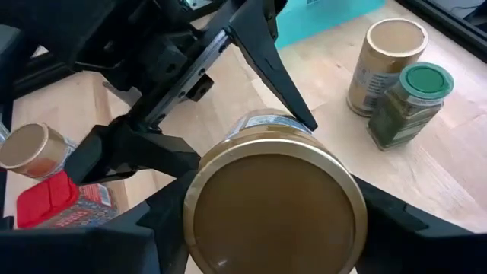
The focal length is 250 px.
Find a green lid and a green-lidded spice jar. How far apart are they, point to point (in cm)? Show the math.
Green lid: pixel (424, 79), depth ≈ 22.8 cm
Green-lidded spice jar: pixel (412, 101), depth ≈ 23.0 cm
Offset across the image ≈ 2.3 cm
Depth offset = 23.0 - 22.8 = 0.2 cm
Distance = √(offset across the image² + depth offset²) = √(2.3² + 0.2²) = 2.3 cm
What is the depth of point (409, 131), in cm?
27.1
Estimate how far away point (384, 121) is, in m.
0.280
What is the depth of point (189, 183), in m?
0.089
